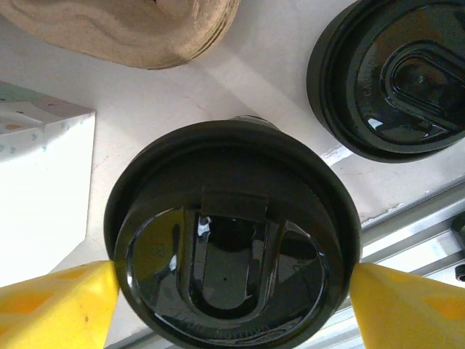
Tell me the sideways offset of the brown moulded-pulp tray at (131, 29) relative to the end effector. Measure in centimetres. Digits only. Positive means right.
-4.1

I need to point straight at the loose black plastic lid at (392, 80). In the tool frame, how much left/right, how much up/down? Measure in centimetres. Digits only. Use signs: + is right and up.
(+7.4, +5.2)

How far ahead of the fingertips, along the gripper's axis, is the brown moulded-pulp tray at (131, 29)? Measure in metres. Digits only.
0.056

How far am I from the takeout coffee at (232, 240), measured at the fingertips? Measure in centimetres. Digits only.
2.2

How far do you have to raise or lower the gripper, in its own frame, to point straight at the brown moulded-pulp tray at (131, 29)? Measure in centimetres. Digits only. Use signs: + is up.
+7.3

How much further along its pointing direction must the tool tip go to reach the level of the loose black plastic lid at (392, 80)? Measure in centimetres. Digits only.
7.1

